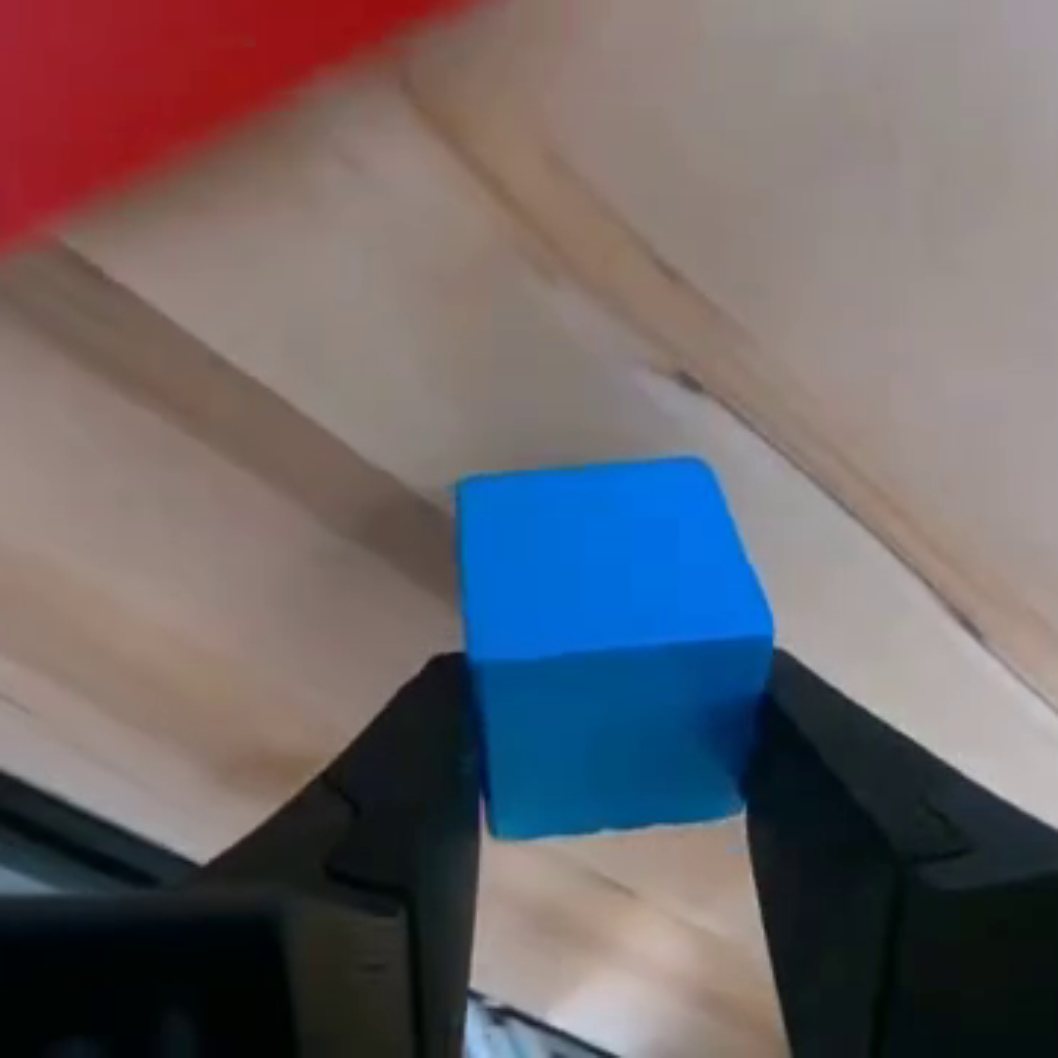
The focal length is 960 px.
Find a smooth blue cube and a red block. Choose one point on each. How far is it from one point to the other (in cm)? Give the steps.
Smooth blue cube: pixel (609, 639), depth ≈ 8.9 cm
Red block: pixel (110, 86), depth ≈ 8.4 cm
Gap across the image ≈ 6.7 cm
Depth gap = 8.9 − 8.4 = 0.5 cm
Distance = √(gap across the image² + depth gap²) = √(6.7² + 0.5²) = 6.7 cm
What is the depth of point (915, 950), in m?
0.063
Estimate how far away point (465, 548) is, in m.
0.103
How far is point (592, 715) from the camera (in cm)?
9.4
